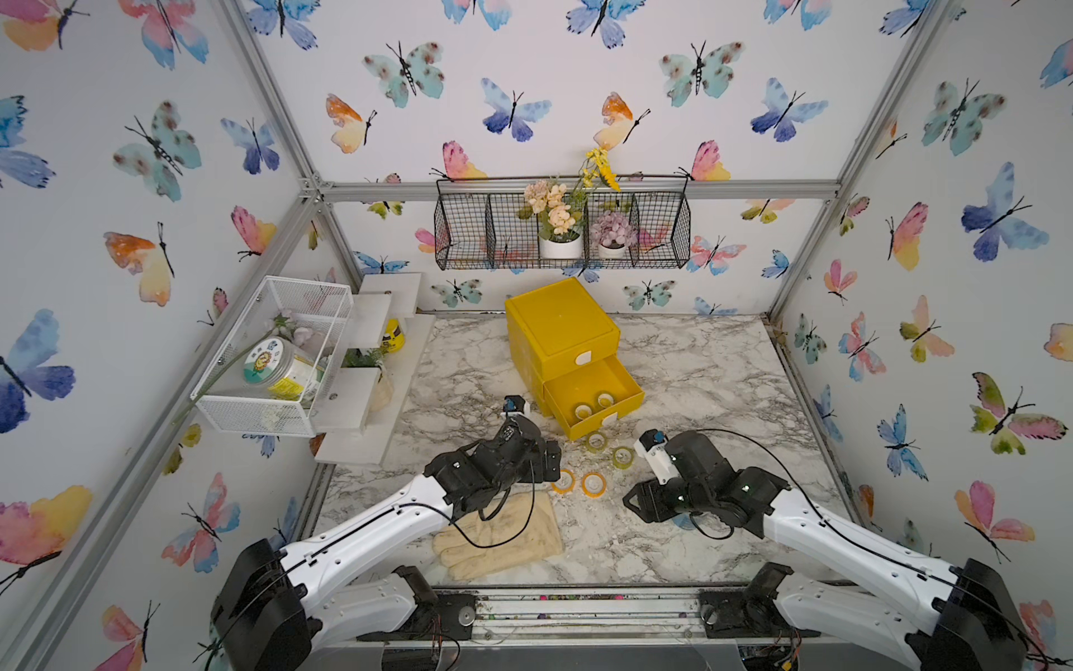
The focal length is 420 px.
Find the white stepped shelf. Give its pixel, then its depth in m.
(361, 412), 0.840 m
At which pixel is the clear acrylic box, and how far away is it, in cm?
(274, 372), 63.3 cm
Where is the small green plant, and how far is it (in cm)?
(352, 358), 97.5 cm
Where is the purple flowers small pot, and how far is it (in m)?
(612, 231), 0.887 m
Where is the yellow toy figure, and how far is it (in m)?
(395, 339), 1.095 m
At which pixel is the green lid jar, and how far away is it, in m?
(272, 359), 0.643 m
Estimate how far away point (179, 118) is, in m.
0.654
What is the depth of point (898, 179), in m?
0.924
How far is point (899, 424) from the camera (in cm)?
81.8
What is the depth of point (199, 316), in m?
0.703
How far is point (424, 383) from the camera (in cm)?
108.8
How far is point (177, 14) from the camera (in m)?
0.638
